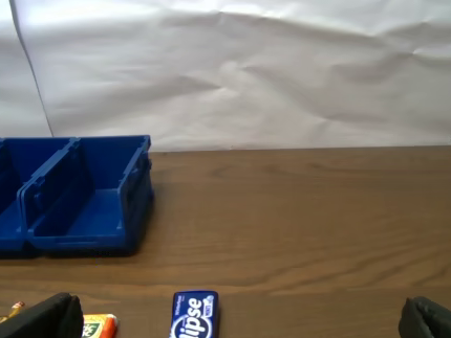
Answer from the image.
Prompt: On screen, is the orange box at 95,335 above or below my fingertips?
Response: In the picture, the orange box at 95,335 is below the fingertips.

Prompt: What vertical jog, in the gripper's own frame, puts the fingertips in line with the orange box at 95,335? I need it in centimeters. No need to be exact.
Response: Move 15 cm down.

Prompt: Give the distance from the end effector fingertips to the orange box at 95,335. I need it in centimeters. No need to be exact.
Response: Roughly 22 cm.

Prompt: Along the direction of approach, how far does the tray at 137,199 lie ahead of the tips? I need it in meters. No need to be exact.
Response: 0.27 m more.

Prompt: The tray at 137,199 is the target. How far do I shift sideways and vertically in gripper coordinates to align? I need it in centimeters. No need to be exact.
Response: Move 13 cm left and 12 cm down.

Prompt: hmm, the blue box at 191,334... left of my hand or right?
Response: The answer is left.

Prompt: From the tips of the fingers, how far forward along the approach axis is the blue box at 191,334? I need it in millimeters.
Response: 104 mm from the fingertips.

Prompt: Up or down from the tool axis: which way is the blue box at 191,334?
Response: The gripper should go down.

